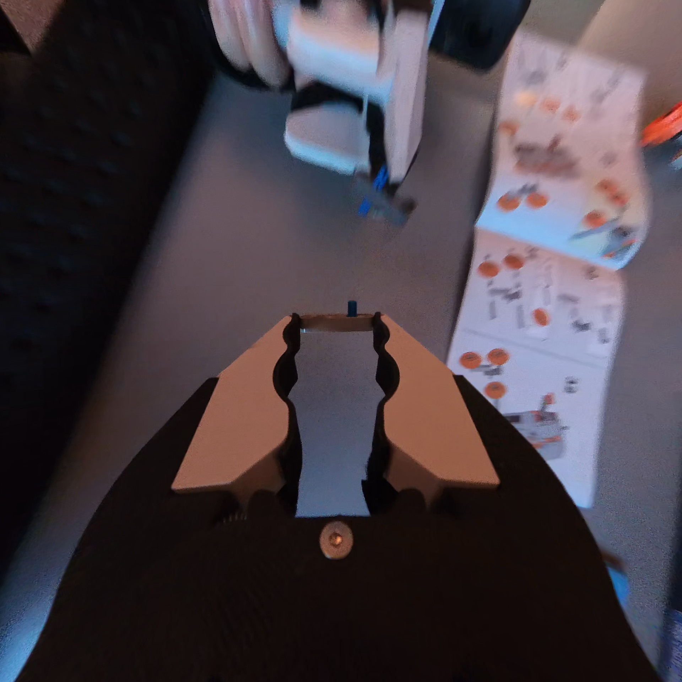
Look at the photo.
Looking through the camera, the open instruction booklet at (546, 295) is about 21.3cm away.
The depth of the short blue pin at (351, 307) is 15.2cm.
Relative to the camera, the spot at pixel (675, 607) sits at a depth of 19.8cm.
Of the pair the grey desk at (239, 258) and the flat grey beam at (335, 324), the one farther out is the grey desk.
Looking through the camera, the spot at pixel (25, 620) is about 16.2cm away.
